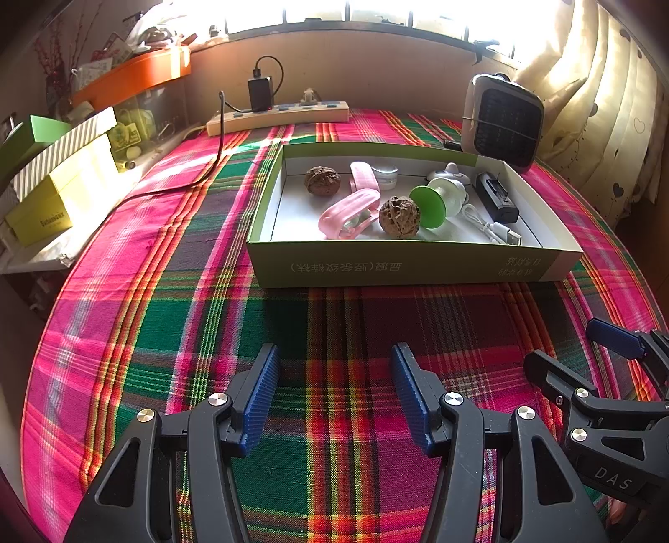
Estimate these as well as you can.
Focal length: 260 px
I'm trying to figure out if the small heater located at (x=504, y=123) or the plugged charger located at (x=261, y=93) is closer to the camera. Which?
=> small heater
What's the length of the vector from the black charger located at (x=496, y=196) to the plugged charger located at (x=261, y=93), in millimetres? Leave out the unit.
=> 396
Now determine: the point at (x=194, y=422) or the black charger located at (x=496, y=196), which is farther from the camera?
=> black charger located at (x=496, y=196)
quick check: the point at (x=166, y=119) or the point at (x=534, y=332) closer to cam?
=> point at (x=534, y=332)
The point at (x=444, y=144) nearer to the lens than the point at (x=342, y=202)?
=> No.
Need depth of the point at (x=226, y=201) from the camera. Give it in millimetres. Leave out the unit.
=> 214
Tell me how far into the scene the point at (x=539, y=218) sits, measured from the camera. Give it in millimetres. Leave out the unit.
=> 178
